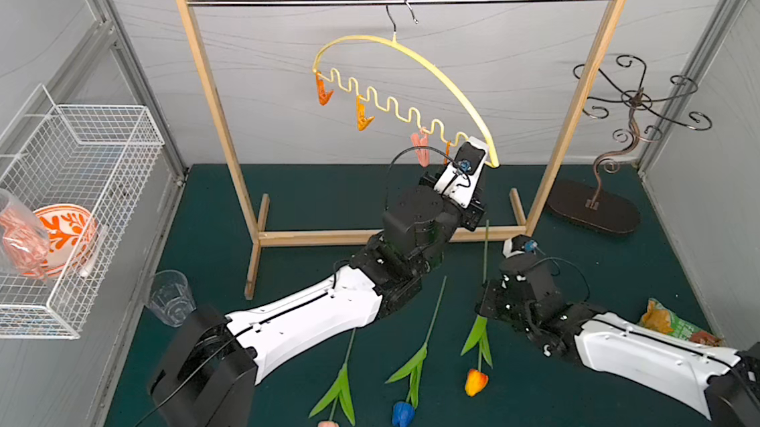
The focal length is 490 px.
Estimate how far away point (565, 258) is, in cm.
107.3
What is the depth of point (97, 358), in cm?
93.1
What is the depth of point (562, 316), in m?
0.672
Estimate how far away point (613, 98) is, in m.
0.914
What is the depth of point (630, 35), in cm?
100.8
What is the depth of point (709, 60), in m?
1.021
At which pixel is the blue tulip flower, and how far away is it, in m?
(404, 411), 0.826 m
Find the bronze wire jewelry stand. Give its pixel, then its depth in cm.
(649, 112), 89.9 cm
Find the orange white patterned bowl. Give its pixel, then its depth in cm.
(71, 230), 69.0 cm
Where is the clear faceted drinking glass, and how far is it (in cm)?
(172, 301), 98.4 cm
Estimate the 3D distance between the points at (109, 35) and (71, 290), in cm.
58.3
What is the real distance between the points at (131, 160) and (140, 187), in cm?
4.6
